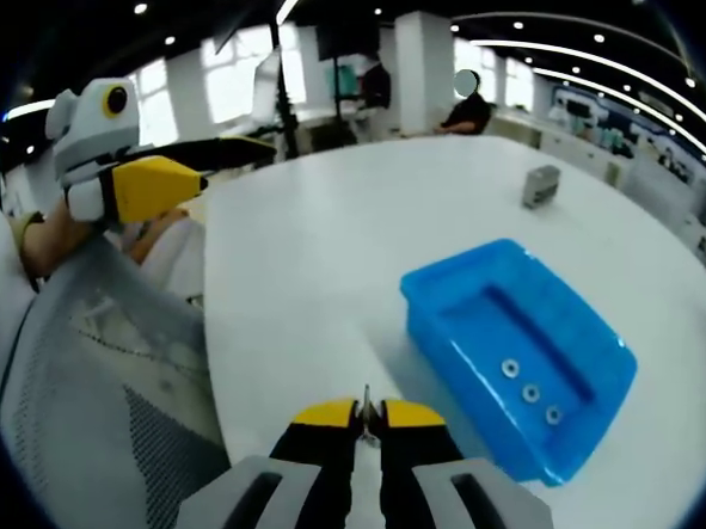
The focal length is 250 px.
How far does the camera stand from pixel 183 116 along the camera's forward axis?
2731 mm

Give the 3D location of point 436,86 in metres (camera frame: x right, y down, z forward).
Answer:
(1.250, -2.805, 3.084)

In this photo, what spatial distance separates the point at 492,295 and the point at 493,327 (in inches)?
1.50

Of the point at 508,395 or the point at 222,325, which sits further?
the point at 222,325

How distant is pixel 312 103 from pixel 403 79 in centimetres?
152.8

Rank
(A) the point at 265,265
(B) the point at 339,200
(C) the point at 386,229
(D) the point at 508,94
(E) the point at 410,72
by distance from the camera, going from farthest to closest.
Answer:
1. (D) the point at 508,94
2. (E) the point at 410,72
3. (B) the point at 339,200
4. (C) the point at 386,229
5. (A) the point at 265,265

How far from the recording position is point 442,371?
0.155 m

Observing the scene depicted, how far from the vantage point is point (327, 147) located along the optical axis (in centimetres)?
239.1

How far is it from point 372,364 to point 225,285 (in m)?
0.192

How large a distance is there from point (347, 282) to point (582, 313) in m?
0.218

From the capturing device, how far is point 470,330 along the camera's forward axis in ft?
0.625

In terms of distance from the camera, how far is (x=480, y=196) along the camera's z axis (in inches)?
15.59

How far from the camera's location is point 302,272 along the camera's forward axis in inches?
10.71

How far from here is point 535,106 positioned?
406.7cm

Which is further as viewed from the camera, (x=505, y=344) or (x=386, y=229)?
(x=386, y=229)

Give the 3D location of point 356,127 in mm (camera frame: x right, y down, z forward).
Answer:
(19, -1229, 2029)

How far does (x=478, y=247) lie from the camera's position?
194 mm
